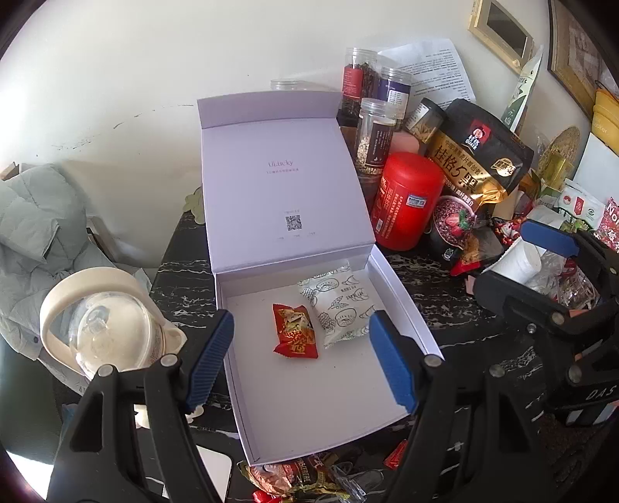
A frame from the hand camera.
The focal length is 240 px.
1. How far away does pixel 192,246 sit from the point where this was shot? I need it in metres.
That's 0.385 metres.
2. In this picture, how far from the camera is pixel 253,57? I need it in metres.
I'd estimate 0.343 metres.
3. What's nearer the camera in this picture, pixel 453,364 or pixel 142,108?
Pixel 453,364, by the look of it.
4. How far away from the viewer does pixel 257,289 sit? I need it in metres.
The camera is 0.322 metres from pixel 257,289.
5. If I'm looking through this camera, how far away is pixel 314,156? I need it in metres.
It's roughly 0.336 metres from the lens.
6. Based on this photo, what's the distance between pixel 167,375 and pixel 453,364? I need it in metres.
Somewhere around 0.345 metres.
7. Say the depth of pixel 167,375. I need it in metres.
Roughly 0.062 metres.
